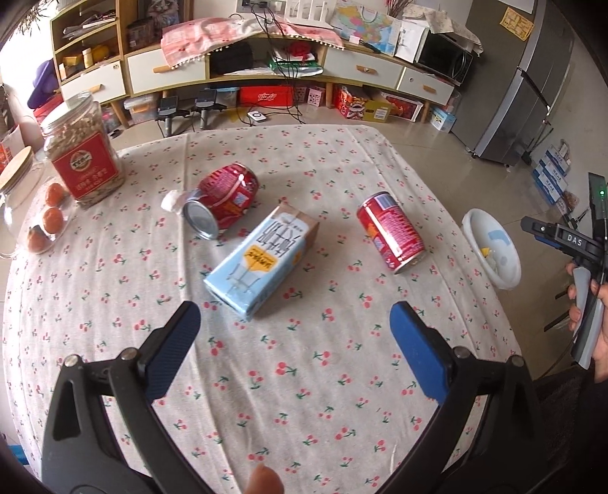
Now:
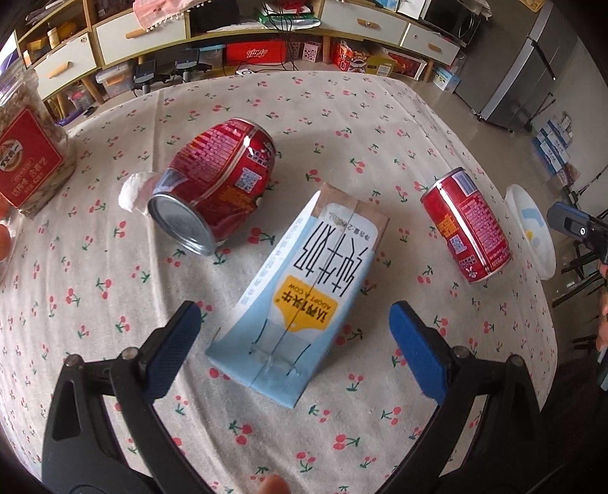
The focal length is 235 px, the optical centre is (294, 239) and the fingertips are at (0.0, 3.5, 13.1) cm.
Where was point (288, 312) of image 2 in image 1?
[250, 261]
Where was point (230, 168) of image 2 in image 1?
[231, 192]
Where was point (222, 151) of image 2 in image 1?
[227, 182]
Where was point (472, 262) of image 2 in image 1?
[389, 255]
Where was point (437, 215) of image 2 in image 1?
[365, 225]
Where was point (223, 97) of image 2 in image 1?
[231, 144]
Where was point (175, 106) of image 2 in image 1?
[198, 148]
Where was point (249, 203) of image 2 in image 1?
[239, 211]
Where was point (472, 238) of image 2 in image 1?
[388, 238]
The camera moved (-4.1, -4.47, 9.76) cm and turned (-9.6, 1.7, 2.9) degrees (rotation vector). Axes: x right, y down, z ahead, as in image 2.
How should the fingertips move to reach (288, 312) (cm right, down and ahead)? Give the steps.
Same point in image 1: (250, 261)
Lens distortion: small
Without the rotation = (250, 261) rotated by (9.6, -1.7, -2.9) degrees = (243, 224)
Parallax in y = 224 - 312 = -88 px
Pixels from centre = 224 - 239 = -15 px
Depth = (focal length * move down - pixels from centre * move ahead) / parallax = (235 * (-4.47) - (-15) * 9.76) / (-88) = (-1050.45 - (-146.4)) / (-88) = -904.05 / (-88) = 10.3 cm
Right of the camera = (x - centre x) * depth / focal length = (288 - 294) * 10.3 / 235 = -0.3 cm
Down from the camera = (y - centre y) * depth / focal length = (312 - 239) * 10.3 / 235 = 3.2 cm
Offset = (right, down, depth) - fingertips = (-0.3, 3.2, 10.3) - (0.0, 3.5, 13.1) = (-0.3, -0.3, -2.8) cm
Between the fingers? maybe
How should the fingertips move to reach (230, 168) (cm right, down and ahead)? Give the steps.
Same point in image 1: (231, 192)
Lens distortion: too large to triangulate
Depth ~ 13.9 cm
Right of the camera ~ -4.0 cm
Down from the camera ~ -4.4 cm
Offset = (right, down, depth) - fingertips = (-4.0, -4.4, 13.9) - (0.0, 3.5, 13.1) = (-4.0, -7.9, 0.8) cm
Between the fingers? no
